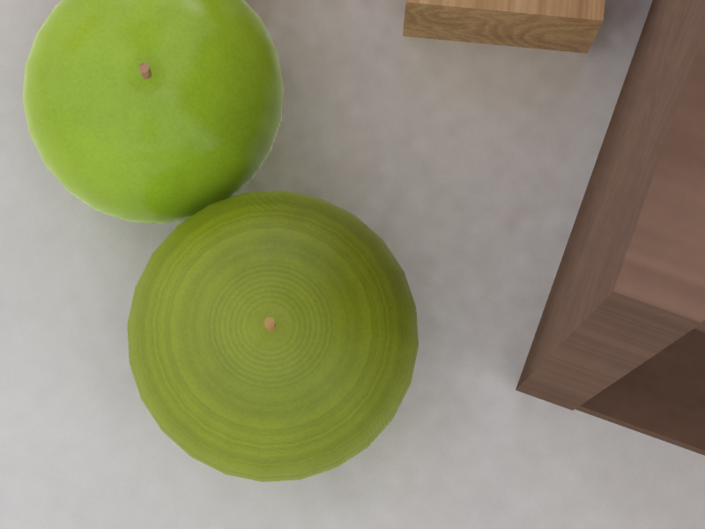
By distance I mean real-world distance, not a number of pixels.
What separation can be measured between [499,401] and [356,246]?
7.4 centimetres

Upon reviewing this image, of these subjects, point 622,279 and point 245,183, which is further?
point 245,183

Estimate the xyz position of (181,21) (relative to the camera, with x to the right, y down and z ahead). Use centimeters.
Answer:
(-4.2, -5.9, 74.8)

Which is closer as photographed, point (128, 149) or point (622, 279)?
point (622, 279)

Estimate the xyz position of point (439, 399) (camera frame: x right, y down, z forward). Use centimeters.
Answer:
(2.2, 3.5, 79.6)

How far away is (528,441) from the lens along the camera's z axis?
79.5 cm

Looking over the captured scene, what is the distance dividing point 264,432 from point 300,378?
0.016 m

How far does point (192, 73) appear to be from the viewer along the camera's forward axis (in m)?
0.745

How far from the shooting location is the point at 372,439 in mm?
756

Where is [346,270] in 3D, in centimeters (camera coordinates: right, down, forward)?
(-0.1, 0.1, 73.9)

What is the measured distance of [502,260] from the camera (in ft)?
2.625

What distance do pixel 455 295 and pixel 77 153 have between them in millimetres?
111

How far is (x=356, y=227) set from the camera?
2.469 feet

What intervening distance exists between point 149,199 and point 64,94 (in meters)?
0.033

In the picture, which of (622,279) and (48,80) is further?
(48,80)

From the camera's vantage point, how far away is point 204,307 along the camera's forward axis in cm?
73.5

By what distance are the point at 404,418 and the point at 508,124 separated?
0.081 meters

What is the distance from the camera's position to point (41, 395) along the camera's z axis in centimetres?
79.6

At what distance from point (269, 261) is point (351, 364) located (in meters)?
0.031

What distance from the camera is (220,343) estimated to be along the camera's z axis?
0.733 m

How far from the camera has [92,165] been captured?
0.751m
